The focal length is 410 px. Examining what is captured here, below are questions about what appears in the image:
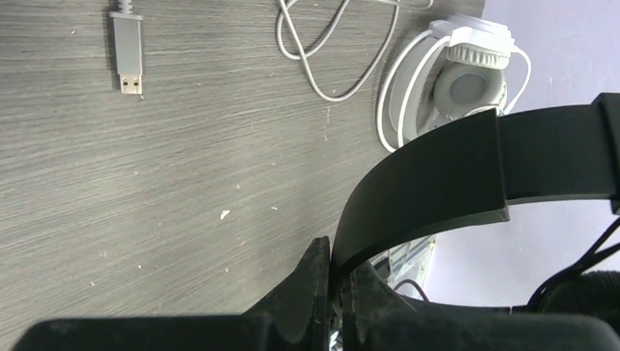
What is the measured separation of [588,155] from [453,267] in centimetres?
86.3

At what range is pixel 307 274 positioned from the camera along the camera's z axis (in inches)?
3.95

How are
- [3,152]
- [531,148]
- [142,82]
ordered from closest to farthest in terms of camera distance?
[531,148]
[3,152]
[142,82]

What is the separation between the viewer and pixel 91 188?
27.7cm

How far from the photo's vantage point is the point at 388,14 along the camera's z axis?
18.22 inches

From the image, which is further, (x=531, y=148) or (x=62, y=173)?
(x=62, y=173)

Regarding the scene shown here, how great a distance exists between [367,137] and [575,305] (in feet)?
1.231

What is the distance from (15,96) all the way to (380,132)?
1.284ft

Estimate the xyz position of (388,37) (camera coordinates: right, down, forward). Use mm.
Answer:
(91, -159, 474)

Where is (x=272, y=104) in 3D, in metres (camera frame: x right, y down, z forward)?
(-0.032, -0.063, 0.375)

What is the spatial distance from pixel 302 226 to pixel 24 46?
0.314 m

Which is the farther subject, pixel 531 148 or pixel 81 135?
pixel 81 135

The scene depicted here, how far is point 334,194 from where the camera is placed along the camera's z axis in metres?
0.506

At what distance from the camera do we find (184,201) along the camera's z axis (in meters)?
0.337

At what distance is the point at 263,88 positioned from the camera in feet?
1.183

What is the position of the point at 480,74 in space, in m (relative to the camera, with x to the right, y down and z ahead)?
(0.245, -0.145, 0.576)

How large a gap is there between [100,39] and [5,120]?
0.068m

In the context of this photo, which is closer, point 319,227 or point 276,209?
point 276,209

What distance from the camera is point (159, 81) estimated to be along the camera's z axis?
0.945 feet

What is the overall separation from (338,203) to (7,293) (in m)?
0.345

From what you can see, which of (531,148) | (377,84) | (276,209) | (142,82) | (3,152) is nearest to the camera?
(531,148)

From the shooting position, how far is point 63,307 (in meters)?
0.289

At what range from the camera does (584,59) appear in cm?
60.9
